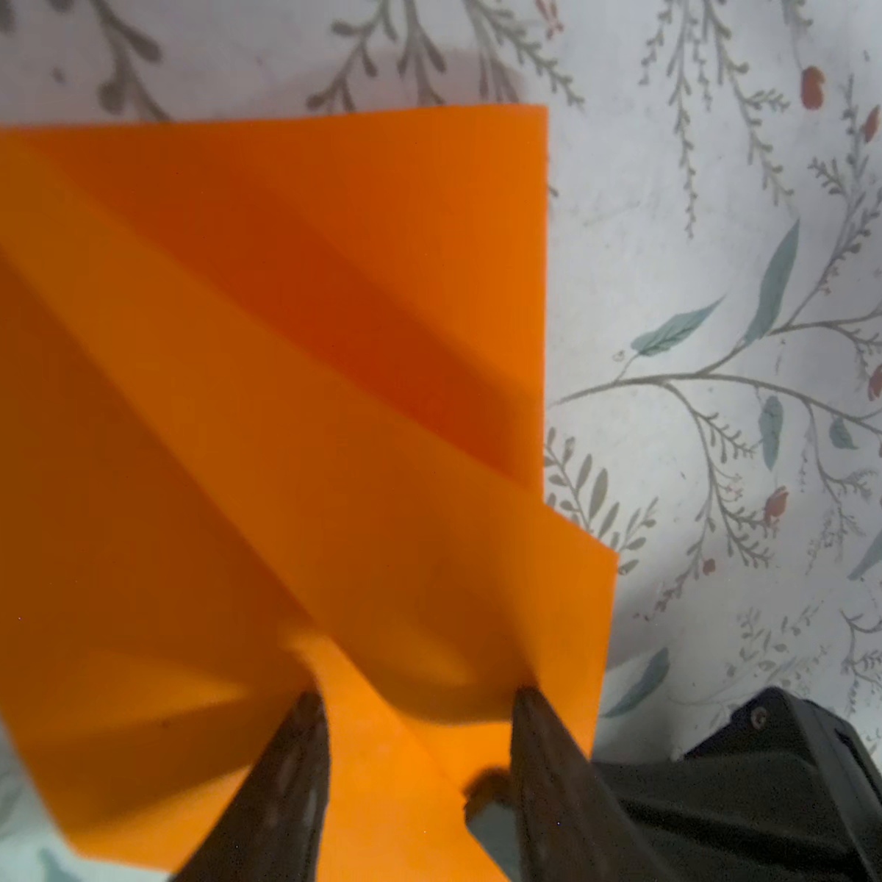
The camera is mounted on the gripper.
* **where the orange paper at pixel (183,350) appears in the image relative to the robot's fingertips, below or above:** Above.
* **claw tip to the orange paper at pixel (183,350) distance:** 3 in.
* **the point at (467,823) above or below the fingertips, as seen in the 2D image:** Below.
